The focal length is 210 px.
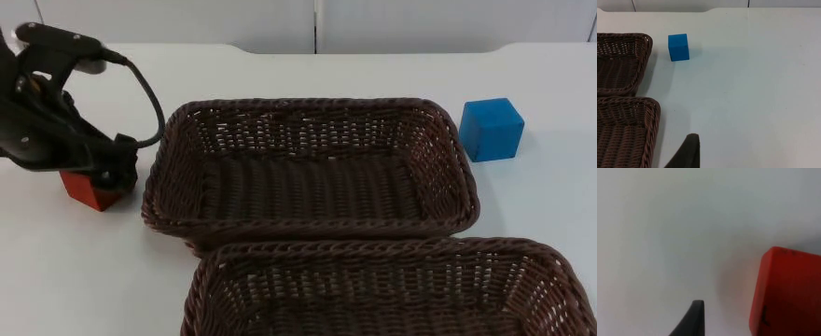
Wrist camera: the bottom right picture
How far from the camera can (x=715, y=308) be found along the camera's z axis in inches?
6.31

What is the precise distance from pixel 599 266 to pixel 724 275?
0.103 m

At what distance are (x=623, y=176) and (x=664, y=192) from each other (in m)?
0.040

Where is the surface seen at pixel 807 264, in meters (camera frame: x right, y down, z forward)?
(0.050, 0.004, 0.111)

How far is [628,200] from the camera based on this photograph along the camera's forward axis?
18.1cm

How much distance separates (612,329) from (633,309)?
22 mm

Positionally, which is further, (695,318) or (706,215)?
(706,215)

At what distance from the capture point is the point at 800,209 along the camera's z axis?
162 millimetres

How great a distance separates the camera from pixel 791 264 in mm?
112

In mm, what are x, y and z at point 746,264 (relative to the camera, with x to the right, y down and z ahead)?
(27, 7, 162)

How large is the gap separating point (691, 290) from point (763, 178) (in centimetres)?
10.3

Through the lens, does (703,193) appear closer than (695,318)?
No

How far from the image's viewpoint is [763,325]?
110 mm

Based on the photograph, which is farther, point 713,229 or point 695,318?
point 713,229

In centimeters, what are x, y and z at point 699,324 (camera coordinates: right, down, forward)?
(-0.5, 3.4, 10.7)

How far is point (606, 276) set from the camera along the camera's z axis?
0.175 m

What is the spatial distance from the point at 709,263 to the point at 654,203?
69 millimetres

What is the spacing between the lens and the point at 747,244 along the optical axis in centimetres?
16.4

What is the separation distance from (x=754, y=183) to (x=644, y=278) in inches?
4.51

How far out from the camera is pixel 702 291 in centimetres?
16.3

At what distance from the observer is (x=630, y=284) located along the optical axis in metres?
0.171
